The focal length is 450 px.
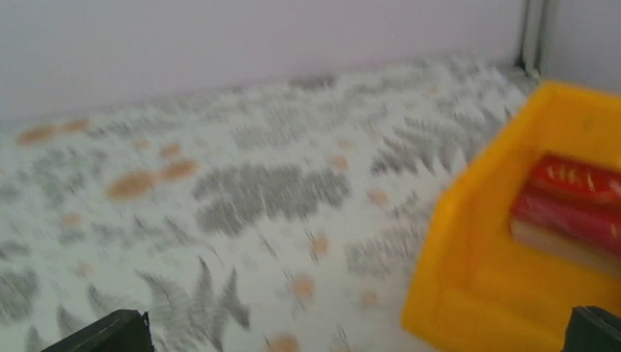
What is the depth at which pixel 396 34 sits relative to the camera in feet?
1.667

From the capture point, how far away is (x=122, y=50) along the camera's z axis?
19.46 inches

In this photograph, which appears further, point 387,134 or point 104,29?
point 104,29

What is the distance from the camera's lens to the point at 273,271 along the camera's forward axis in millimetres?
291

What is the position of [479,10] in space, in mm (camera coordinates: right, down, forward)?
(195, -190, 499)

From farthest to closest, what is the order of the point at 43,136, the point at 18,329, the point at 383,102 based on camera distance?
1. the point at 43,136
2. the point at 383,102
3. the point at 18,329

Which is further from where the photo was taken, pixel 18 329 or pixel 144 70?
pixel 144 70

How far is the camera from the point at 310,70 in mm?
525

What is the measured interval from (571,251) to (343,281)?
0.444 ft

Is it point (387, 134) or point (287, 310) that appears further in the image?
point (387, 134)

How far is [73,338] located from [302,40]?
0.458 meters

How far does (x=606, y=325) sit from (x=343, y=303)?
0.193 metres

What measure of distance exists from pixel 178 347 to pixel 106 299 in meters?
0.069

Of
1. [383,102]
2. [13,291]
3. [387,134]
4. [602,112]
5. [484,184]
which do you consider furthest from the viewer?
[383,102]

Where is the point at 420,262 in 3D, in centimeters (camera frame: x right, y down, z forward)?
(5.2, 4.1, 21.0)

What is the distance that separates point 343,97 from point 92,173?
0.251 meters

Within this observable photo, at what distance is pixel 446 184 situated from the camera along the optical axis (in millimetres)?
335

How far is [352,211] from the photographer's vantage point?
32.7 cm

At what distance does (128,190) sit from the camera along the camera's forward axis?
391 mm

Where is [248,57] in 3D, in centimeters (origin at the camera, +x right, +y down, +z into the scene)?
(-6.8, -13.2, 51.1)

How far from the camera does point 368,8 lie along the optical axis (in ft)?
1.602

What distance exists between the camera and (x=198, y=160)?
41.4 centimetres

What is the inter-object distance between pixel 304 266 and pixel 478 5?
1.249 ft
